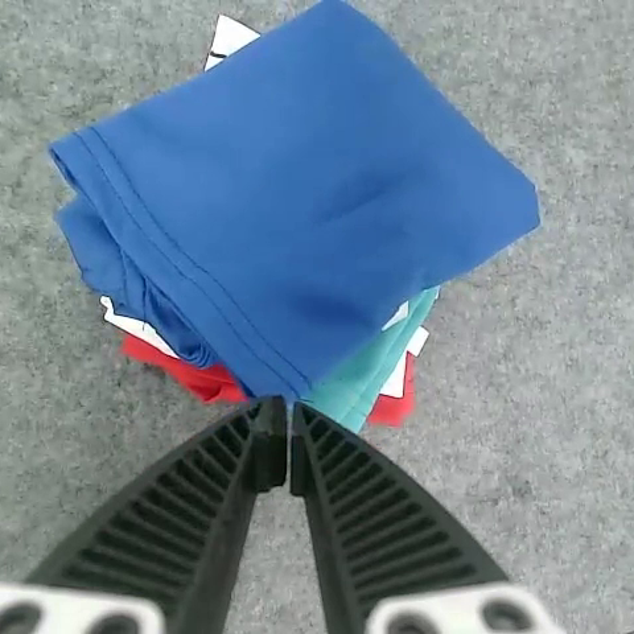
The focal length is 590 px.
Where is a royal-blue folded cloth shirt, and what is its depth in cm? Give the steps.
Pixel: (300, 211)
Edges: (119, 312), (432, 85)
Span in pixels = √((432 − 119)² + (312 − 85)²) = 387 px
Real span ≈ 17.1 cm
Distance = focal length × real span / span in pixels = 590 × 17.1 / 387 = 26.1 cm
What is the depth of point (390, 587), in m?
0.08
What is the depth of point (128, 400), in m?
0.29
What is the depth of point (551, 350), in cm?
37.2
